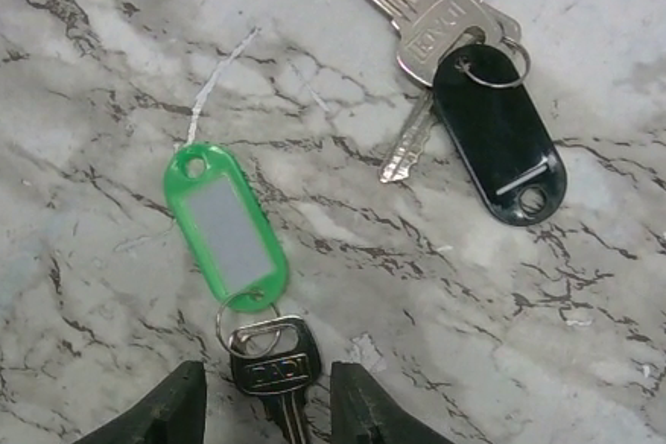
Suppose the image is rotated 180 degrees. Which of the small silver metal key at <274, 365> or the oval green plastic tag at <224, 244> would end up nearer the top edge? -> the small silver metal key
Which vertical rule-of-thirds line is the oval green plastic tag at <224, 244> farther from: left or right? -> right
